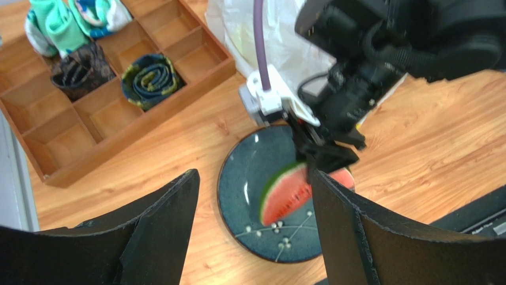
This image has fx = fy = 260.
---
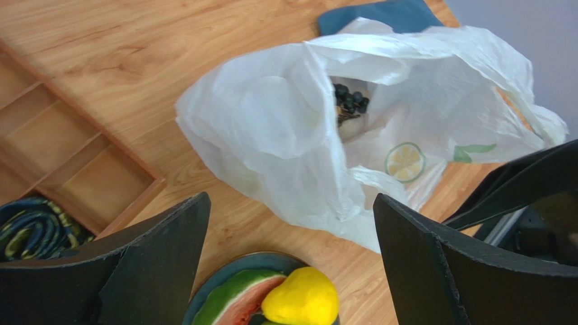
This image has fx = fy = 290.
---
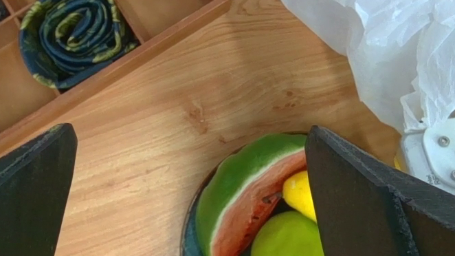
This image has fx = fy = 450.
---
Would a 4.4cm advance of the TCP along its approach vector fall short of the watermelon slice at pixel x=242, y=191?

yes

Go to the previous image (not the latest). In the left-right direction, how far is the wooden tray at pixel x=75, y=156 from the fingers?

My estimate is 24.5cm to the left.

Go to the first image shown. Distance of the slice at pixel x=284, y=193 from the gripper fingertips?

21.6cm from the fingertips.

